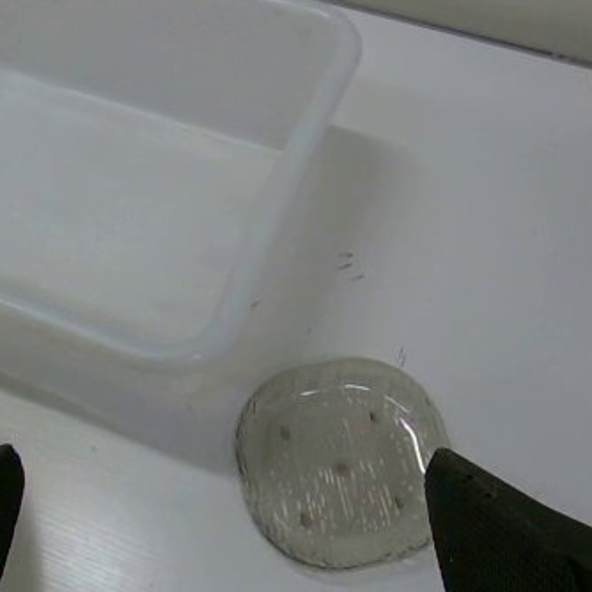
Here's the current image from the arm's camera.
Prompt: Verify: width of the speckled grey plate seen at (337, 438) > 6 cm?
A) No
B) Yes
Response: B)

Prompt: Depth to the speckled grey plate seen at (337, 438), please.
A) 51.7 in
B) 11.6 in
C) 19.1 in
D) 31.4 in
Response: C)

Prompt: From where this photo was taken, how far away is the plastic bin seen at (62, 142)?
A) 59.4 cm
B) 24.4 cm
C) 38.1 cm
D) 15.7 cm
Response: A)

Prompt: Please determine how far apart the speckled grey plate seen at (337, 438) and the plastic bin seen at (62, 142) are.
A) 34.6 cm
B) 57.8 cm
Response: A)

